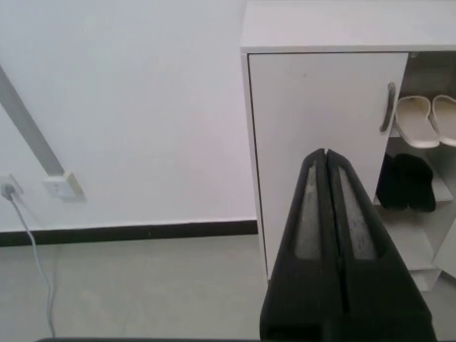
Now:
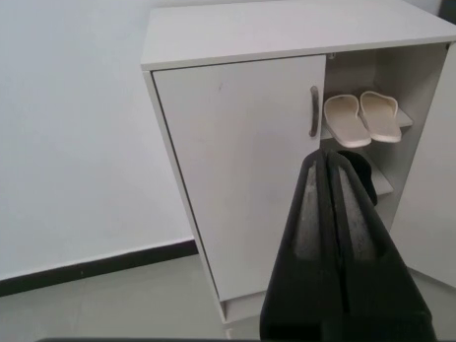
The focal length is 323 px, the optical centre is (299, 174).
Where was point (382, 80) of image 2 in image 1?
out of view
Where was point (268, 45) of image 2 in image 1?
[354, 40]
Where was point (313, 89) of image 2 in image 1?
[391, 85]
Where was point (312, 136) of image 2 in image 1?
[382, 131]
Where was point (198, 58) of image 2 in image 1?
[290, 46]
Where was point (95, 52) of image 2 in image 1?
[193, 37]
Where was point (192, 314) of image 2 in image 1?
[240, 289]
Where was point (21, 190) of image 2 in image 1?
[114, 153]
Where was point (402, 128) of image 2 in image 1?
out of view
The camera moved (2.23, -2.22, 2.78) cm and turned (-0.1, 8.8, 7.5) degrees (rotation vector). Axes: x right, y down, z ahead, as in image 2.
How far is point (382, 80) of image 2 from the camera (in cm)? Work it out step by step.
In image 1: out of view, so can't triangulate
Depth ≈ 72.5 cm
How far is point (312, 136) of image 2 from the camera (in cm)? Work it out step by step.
In image 1: (382, 131)
Lens distortion: small
With the camera's turn undone = (382, 131) rotated by (0.1, -8.8, -7.5) degrees = (325, 125)
Shift in x = 325 − 312 = 13 px
Pixels from centre = 325 − 299 = 26 px
Depth = (focal length × move right − pixels from centre × move ahead) ÷ shift = (323 × 2.23 − 26 × 2.78) ÷ 13 = (720.29 − 72.28) ÷ 13 = 648.01 ÷ 13 = 49.8 cm
